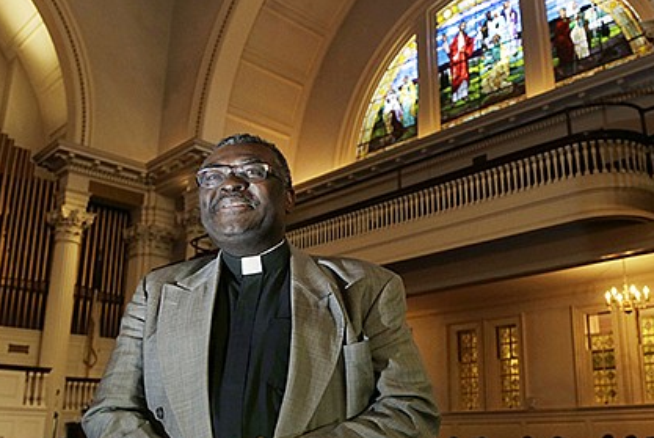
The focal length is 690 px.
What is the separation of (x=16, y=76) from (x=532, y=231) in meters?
13.0

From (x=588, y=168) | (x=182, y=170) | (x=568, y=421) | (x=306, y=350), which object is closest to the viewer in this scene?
(x=306, y=350)

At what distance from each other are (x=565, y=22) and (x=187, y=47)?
7.18 m

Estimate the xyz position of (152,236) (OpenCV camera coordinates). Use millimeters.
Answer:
(-3278, 333, 13297)

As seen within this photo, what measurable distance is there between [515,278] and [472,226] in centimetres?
106

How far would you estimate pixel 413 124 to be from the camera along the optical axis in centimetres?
1247

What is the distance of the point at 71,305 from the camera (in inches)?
481

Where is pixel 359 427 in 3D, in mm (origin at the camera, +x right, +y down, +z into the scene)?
(59, 372, 1218)

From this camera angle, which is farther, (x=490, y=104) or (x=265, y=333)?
(x=490, y=104)

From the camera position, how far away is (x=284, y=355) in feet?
4.34

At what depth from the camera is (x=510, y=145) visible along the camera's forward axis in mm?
10359

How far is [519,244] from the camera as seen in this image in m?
8.59

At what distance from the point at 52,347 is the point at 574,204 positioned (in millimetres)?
8866

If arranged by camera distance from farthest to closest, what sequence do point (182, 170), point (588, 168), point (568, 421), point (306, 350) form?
point (182, 170) > point (568, 421) > point (588, 168) > point (306, 350)

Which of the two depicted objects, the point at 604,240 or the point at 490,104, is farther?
the point at 490,104

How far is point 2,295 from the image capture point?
1202cm

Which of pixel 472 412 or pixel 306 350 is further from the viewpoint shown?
pixel 472 412

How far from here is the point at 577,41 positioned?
10.3m

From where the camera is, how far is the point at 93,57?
43.0 ft

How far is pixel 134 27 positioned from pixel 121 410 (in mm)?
13662

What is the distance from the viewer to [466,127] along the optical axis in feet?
34.8

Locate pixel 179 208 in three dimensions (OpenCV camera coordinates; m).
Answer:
(-2.87, -0.21, 13.74)

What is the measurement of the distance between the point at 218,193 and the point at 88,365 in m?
12.1
